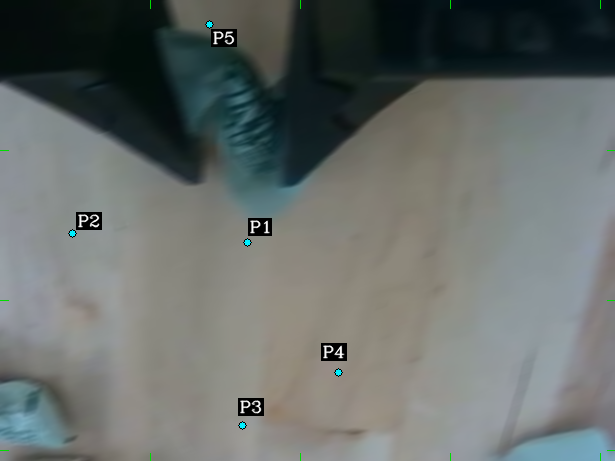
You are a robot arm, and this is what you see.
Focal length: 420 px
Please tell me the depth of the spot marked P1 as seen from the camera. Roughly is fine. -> About 12 cm.
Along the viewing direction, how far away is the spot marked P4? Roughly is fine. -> About 13 cm.
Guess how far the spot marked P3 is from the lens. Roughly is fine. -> About 13 cm.
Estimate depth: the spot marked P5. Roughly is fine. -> About 10 cm.
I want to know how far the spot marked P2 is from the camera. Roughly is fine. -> About 11 cm.
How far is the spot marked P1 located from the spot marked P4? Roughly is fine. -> About 5 cm.
